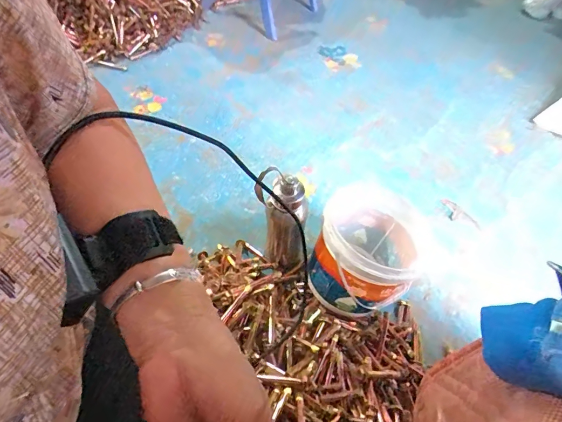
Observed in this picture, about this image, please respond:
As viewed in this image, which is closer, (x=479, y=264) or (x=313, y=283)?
(x=313, y=283)

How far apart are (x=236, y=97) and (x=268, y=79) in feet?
0.68

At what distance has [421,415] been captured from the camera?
1.708 ft

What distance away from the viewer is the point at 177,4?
50.28 inches

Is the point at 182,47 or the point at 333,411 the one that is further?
the point at 182,47

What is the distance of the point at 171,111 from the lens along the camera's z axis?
1112mm

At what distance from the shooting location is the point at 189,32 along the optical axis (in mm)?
1304

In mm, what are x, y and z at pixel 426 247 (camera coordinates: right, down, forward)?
(362, 92, 917)

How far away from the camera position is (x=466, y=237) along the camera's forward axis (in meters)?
0.97

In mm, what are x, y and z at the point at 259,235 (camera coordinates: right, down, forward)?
(-54, 60, 907)

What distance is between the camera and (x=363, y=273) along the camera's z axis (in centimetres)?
64.1

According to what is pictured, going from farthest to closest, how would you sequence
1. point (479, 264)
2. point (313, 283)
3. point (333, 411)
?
point (479, 264) > point (313, 283) > point (333, 411)

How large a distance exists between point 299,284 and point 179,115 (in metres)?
0.63

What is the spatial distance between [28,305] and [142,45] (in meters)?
1.20

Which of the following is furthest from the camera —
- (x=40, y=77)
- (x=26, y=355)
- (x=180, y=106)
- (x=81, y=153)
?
(x=180, y=106)

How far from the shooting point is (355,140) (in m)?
1.19

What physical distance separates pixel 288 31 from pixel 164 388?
1321 mm

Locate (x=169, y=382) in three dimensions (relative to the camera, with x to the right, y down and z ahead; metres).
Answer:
(-0.067, 0.104, 0.222)

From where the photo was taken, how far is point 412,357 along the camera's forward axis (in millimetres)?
726

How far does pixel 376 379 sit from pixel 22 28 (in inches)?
27.33

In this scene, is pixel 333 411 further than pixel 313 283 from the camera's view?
No

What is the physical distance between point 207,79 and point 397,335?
942 mm

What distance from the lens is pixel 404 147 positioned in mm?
1163
